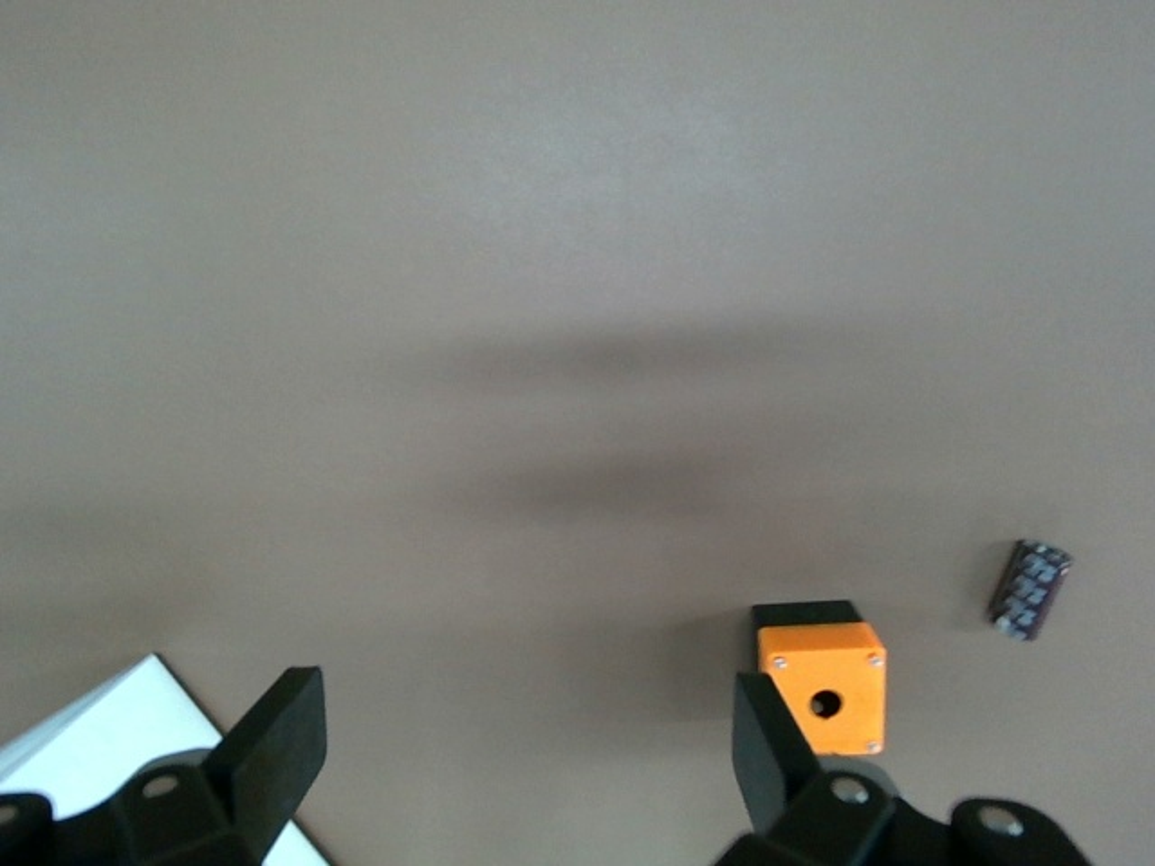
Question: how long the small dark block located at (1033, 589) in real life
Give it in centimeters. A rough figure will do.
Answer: approximately 7 centimeters

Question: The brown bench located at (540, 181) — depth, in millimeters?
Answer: approximately 431 millimeters

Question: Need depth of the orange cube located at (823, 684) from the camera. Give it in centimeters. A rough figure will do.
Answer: approximately 44 centimeters

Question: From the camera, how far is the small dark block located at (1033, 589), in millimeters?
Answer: approximately 457 millimeters

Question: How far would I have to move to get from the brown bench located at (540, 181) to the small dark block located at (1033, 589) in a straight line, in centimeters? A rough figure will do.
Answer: approximately 42 centimeters

